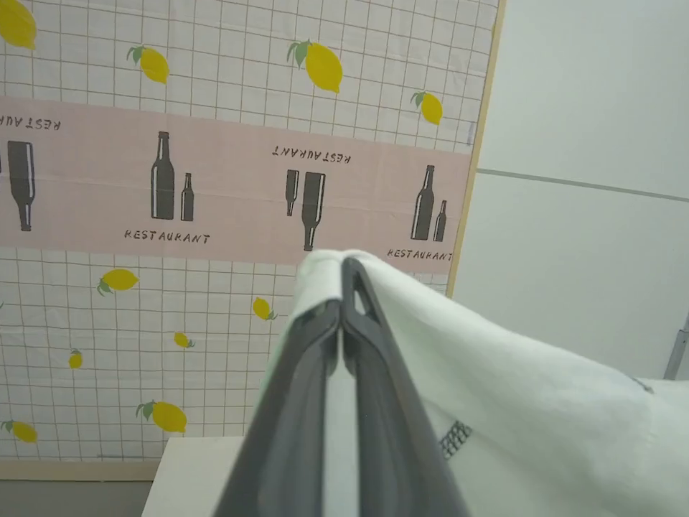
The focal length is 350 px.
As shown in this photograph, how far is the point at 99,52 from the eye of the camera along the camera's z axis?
0.62m

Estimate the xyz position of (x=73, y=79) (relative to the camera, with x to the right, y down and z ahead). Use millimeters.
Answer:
(-521, -346, 622)

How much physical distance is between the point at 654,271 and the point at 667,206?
24.1 cm

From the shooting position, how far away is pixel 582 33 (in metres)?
1.03

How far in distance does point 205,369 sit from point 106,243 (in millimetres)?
366

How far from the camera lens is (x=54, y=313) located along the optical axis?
0.73m

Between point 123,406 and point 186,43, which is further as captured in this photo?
point 123,406

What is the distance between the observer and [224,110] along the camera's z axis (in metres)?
0.70

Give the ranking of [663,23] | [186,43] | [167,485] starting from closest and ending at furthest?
[186,43] < [167,485] < [663,23]

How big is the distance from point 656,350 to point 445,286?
1.16 meters

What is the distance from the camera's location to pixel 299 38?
699 mm

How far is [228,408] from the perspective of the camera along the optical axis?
0.88 metres

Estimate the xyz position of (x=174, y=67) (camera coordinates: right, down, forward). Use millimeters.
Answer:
(-335, -378, 658)

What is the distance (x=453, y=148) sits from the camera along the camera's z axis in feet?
2.76

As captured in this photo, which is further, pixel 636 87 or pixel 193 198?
pixel 636 87

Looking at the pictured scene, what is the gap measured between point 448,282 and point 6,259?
100.5 cm

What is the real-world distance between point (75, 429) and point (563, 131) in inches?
62.91

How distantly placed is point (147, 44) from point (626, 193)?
1473mm

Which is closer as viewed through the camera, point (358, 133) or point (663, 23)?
point (358, 133)

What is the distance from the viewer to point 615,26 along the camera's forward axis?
1.05 metres

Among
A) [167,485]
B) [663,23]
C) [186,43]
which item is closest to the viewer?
[186,43]

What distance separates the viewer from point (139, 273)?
745 mm

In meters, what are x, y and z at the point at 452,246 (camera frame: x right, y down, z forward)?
(0.272, -0.032, 0.900)
